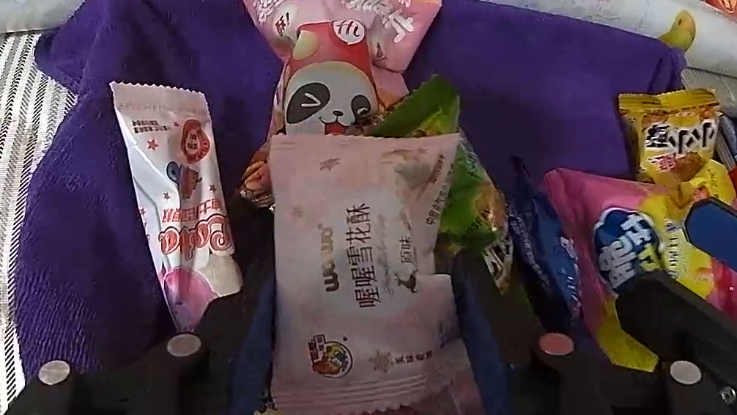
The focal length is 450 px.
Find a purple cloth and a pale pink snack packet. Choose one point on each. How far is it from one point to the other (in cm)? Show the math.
Purple cloth: at (537, 80), depth ~ 23.6 cm
Pale pink snack packet: at (366, 321), depth ~ 10.0 cm
Difference across the image ~ 12.2 cm
Depth difference = 23.6 - 10.0 = 13.6 cm
Total distance = sqrt(difference across the image**2 + depth difference**2) = sqrt(12.2**2 + 13.6**2) = 18.3 cm
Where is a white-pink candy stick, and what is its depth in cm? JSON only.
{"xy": [166, 129], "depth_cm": 12.5}
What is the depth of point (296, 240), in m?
0.106
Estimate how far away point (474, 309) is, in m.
0.093
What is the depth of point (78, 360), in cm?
8.5
